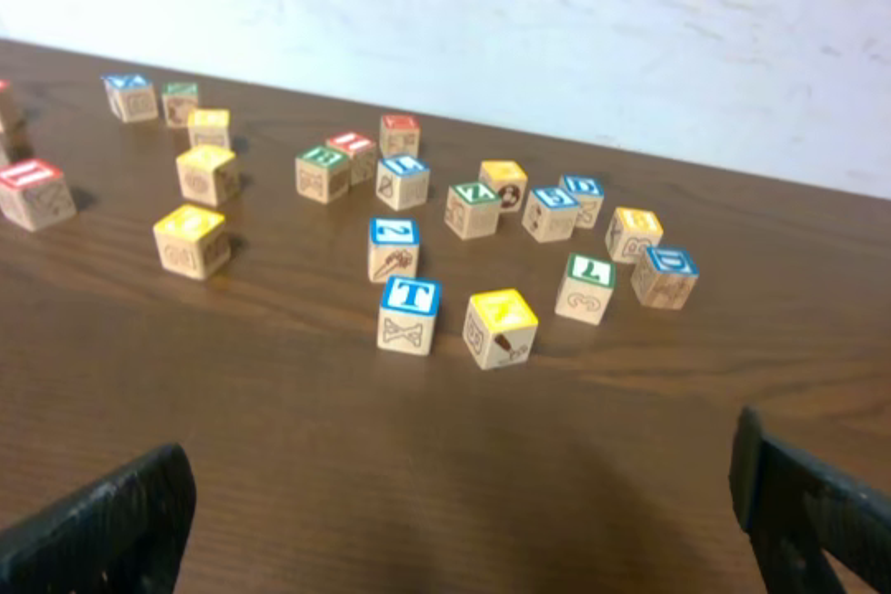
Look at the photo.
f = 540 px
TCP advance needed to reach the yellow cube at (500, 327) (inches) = 6.9
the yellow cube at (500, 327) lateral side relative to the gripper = right
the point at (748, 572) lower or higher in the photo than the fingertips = lower
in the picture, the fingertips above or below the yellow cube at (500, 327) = below
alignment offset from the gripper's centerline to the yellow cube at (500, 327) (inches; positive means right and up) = (0.9, -2.4)
